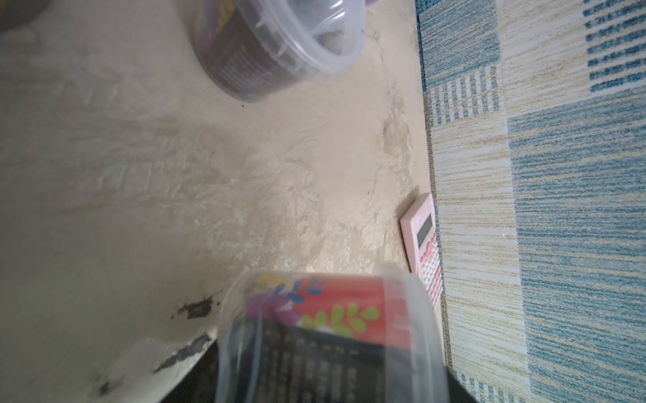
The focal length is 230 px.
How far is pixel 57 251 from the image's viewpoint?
0.08 m

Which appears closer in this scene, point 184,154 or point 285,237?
point 184,154

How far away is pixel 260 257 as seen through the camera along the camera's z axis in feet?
0.46

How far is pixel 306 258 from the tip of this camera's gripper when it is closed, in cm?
7.2

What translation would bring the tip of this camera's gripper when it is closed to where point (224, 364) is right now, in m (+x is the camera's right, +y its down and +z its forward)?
(-0.028, -0.006, -0.029)

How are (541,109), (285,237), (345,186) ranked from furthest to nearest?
(541,109) > (345,186) > (285,237)

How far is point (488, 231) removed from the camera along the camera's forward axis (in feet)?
1.24

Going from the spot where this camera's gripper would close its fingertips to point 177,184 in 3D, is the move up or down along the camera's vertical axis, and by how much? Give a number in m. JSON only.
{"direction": "up", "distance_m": 0.058}

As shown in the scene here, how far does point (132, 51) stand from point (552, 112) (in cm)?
46.2

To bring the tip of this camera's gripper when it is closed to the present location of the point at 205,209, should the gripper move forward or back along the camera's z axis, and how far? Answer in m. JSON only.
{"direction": "forward", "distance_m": 0.022}

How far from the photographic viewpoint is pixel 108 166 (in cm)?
9.1

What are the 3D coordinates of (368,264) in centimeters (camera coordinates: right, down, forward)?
(4.9, 6.0, 22.6)

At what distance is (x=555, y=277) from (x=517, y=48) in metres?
0.32

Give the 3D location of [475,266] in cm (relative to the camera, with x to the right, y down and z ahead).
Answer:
(27.1, 10.9, 39.2)

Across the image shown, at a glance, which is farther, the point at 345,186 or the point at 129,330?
the point at 345,186

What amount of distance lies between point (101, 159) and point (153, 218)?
28 mm

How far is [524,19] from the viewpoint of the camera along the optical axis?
0.33 metres

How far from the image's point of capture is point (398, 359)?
0.06 meters

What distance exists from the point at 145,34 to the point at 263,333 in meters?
0.13

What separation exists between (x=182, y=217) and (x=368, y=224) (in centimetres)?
16.9

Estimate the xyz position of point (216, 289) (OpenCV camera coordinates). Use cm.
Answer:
(-5.4, 4.4, 11.9)

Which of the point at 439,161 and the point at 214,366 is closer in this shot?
the point at 214,366

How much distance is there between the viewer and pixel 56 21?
83 millimetres

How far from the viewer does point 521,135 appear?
339 mm

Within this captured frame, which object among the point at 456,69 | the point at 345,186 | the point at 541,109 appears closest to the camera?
the point at 345,186

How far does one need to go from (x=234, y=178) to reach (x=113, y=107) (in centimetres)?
5.6

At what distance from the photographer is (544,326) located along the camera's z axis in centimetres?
33.1
